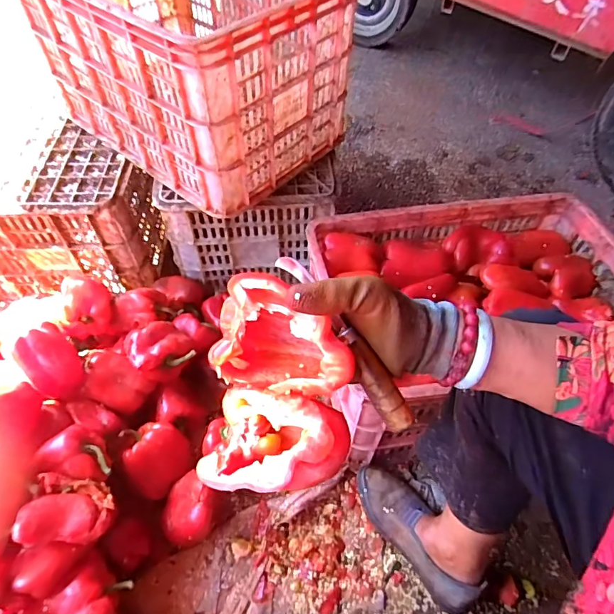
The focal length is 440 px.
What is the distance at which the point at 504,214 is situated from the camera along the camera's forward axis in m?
0.81

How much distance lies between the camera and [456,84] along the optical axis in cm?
162.6

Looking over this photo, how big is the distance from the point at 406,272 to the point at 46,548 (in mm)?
653

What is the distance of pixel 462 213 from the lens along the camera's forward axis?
2.613 ft

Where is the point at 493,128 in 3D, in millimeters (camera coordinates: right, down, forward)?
(610, -582, 1429)

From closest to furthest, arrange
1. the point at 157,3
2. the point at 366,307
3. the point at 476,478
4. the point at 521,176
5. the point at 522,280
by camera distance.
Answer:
the point at 366,307 < the point at 476,478 < the point at 522,280 < the point at 157,3 < the point at 521,176

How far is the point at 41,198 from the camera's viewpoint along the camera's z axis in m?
0.79

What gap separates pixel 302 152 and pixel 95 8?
1.244ft

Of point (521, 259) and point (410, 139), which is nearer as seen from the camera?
point (521, 259)

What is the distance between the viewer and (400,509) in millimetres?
690

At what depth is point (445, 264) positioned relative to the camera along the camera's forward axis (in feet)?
2.50

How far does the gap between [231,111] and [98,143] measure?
401mm

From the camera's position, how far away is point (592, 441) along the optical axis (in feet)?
1.27

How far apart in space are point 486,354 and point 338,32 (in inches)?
23.84

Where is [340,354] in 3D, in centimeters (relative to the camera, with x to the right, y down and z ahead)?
(2.6, 3.7, 34.6)

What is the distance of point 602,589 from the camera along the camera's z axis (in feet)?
0.92

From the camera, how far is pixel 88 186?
81.3cm

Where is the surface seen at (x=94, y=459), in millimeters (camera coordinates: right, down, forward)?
(-303, 218, 626)

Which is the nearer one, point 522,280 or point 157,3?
point 522,280

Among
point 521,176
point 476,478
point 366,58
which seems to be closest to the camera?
point 476,478

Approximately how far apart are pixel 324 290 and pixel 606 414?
9.83 inches

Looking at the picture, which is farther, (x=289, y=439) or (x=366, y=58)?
(x=366, y=58)

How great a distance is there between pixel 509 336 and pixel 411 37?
1775mm
